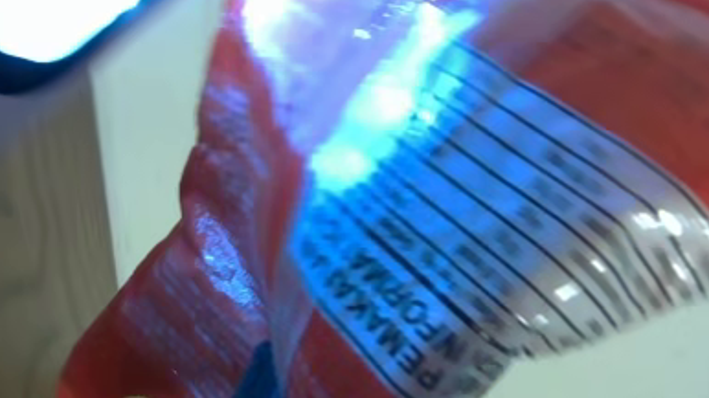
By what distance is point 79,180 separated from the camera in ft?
0.991

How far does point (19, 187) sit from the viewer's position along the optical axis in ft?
0.809

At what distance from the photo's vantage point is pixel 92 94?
281mm

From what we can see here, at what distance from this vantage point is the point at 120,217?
360mm

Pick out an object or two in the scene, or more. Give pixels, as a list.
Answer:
- packet (461,204)

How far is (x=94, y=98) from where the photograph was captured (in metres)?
0.285

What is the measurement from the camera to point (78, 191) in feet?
0.998
